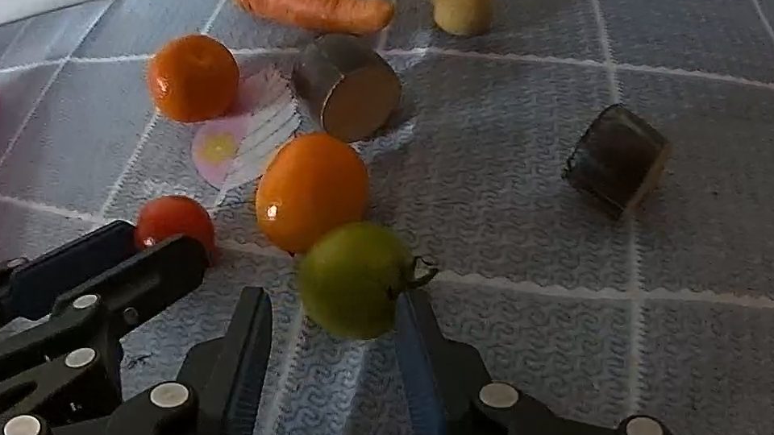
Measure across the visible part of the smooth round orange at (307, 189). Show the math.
Actual span ≈ 3.9 cm
Opposite edges: (257, 219), (360, 159)
Span in the image = √((360 - 257)² + (219 - 159)²) = 119 px
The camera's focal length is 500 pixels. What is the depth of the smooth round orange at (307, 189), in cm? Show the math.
Distance from the camera = focal length × actual span / span in the image = 500 × 3.9 / 119 = 16.4 cm
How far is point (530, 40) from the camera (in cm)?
20.9
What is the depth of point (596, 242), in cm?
14.7
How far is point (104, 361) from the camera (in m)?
0.09
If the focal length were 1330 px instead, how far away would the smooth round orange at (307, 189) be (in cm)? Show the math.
Distance from the camera = focal length × actual span / span in the image = 1330 × 3.9 / 119 = 43.6 cm
